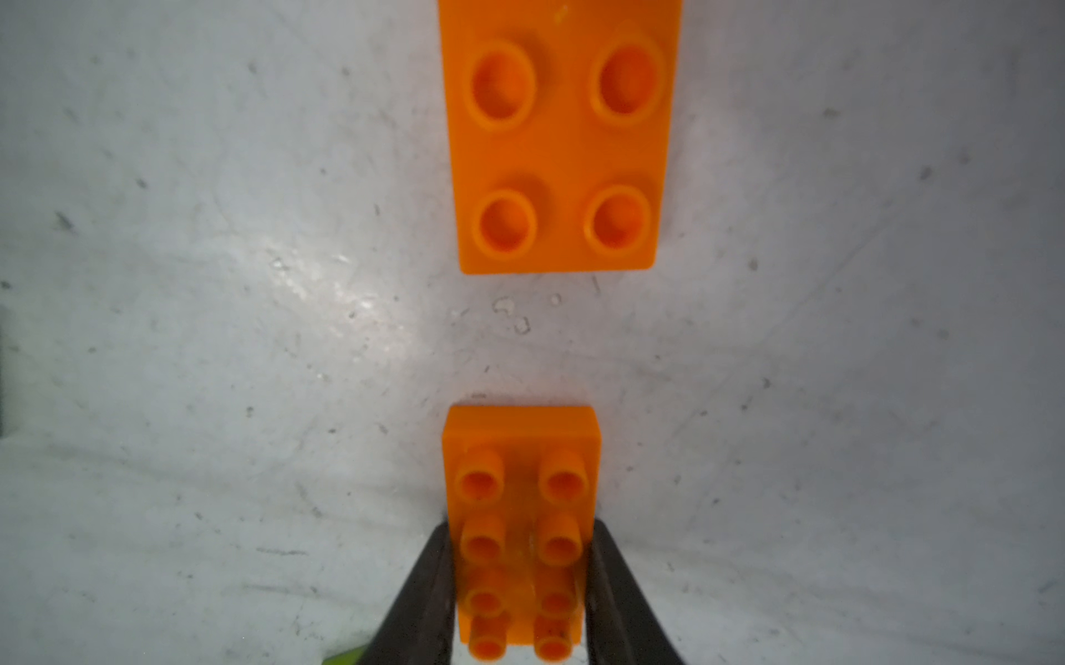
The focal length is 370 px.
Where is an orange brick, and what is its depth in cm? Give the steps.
Location: (556, 70)
Opposite edges: (450, 136), (668, 136)
Apparent size = 668 - 450 = 218 px
Actual size ≈ 3.1 cm
Distance from the camera = focal length * actual size / apparent size = 370 * 3.1 / 218 = 5.3 cm
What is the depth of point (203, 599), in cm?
10.5
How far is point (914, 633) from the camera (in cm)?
10.8
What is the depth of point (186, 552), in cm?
9.8
